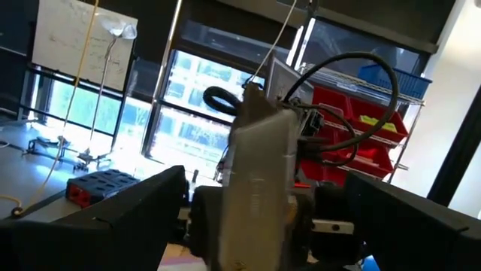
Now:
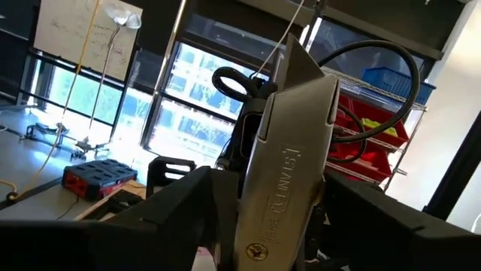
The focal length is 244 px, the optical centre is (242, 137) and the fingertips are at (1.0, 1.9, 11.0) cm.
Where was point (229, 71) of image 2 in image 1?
[218, 91]
